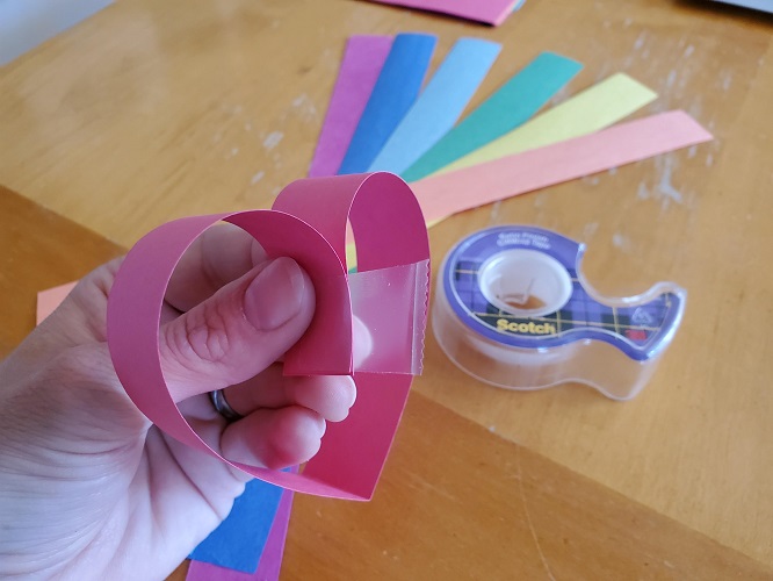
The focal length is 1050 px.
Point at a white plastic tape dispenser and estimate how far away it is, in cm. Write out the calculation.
Location: (546, 316)
Edges: (439, 286), (666, 346)
Size in pixels = √((666 - 439)² + (346 - 286)²) = 235 px
True size ≈ 8.7 cm
Depth = focal length · true size / size in pixels = 1050 · 8.7 / 235 = 38.9 cm
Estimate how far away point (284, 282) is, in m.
0.319
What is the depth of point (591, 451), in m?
0.370
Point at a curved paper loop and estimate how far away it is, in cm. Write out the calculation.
Location: (326, 334)
Edges: (134, 401), (426, 241)
Size in pixels = √((426 - 134)² + (401 - 241)²) = 333 px
True size ≈ 10.4 cm
Depth = focal length · true size / size in pixels = 1050 · 10.4 / 333 = 32.8 cm
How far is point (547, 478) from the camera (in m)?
0.363
